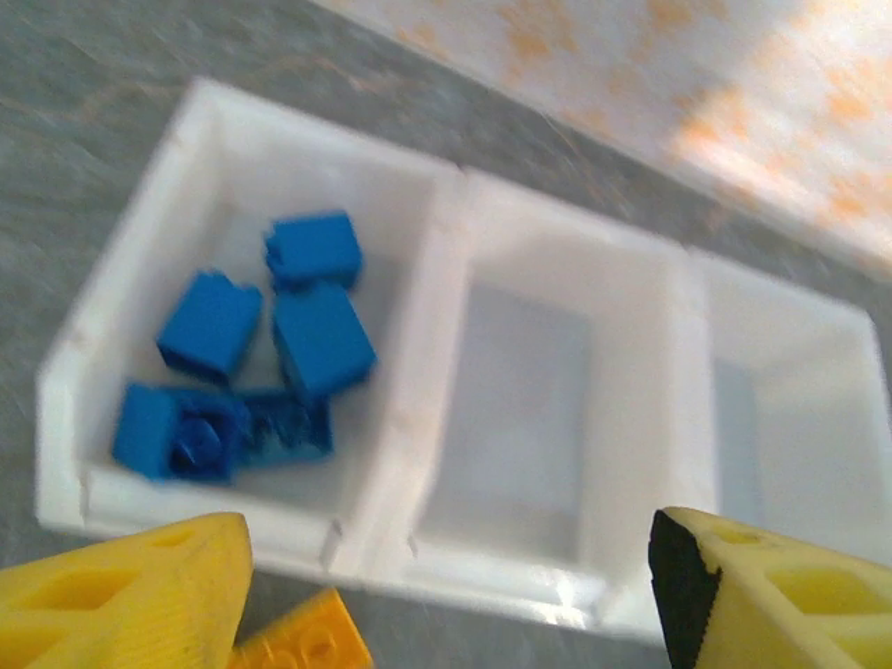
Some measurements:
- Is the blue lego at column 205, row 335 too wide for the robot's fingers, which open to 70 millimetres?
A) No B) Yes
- A
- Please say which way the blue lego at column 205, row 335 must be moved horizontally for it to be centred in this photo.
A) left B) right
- B
